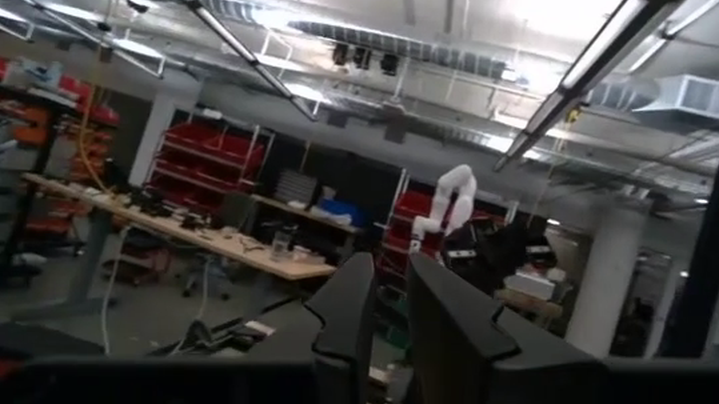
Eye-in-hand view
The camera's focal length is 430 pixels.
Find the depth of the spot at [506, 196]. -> 449 centimetres
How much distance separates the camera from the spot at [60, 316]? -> 234 centimetres
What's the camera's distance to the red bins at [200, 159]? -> 422 centimetres
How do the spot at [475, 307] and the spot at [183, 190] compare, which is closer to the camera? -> The spot at [475, 307]
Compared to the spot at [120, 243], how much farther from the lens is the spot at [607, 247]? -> 128 centimetres
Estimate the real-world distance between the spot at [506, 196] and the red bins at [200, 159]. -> 311 centimetres
